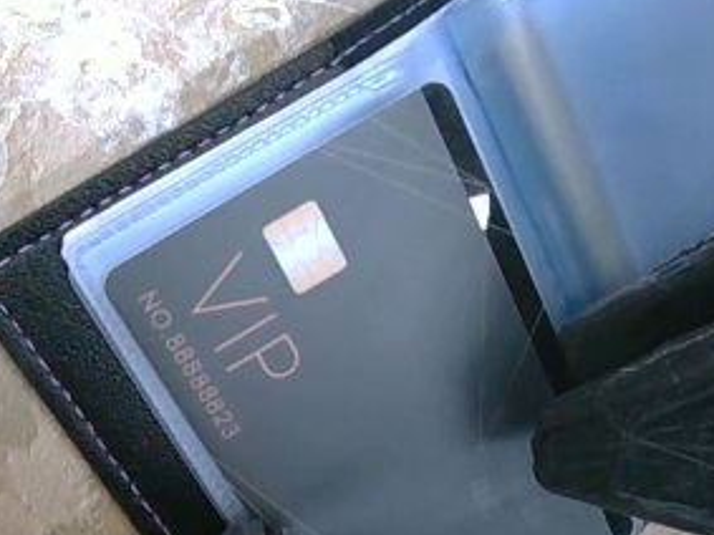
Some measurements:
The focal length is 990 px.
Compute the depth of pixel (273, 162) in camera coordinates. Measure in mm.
Roughly 141 millimeters

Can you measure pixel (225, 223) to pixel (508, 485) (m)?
Roughly 0.064 meters

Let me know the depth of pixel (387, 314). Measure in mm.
Roughly 149 millimeters

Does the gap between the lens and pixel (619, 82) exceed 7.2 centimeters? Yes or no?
Yes

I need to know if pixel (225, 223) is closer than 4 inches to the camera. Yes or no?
No

